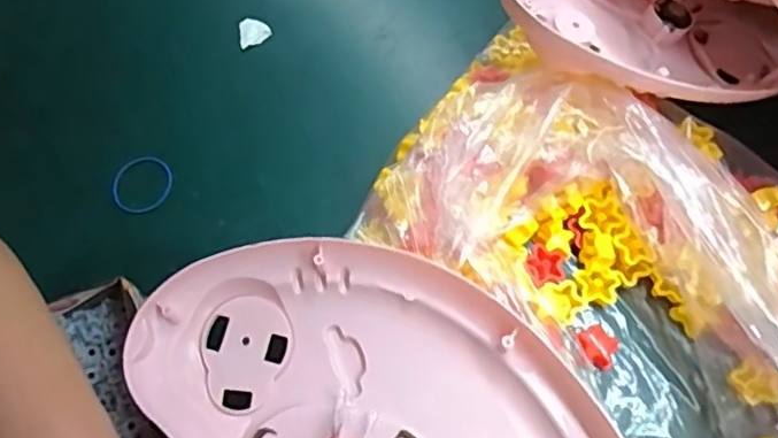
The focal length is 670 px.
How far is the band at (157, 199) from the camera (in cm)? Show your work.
Edge pixels: (110, 185), (173, 185)
Actual size ≈ 4.6 cm
Apparent size = 173 - 110 = 63 px
Distance from the camera = focal length · actual size / apparent size = 670 · 4.6 / 63 = 48.9 cm
